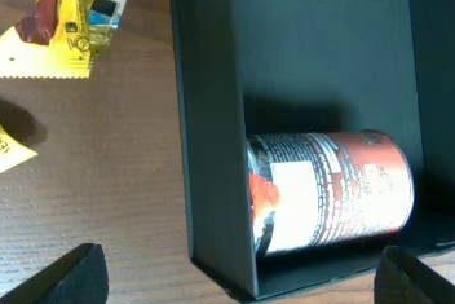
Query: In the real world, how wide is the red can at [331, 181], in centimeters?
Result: 5.8cm
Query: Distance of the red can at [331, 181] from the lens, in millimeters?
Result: 215mm
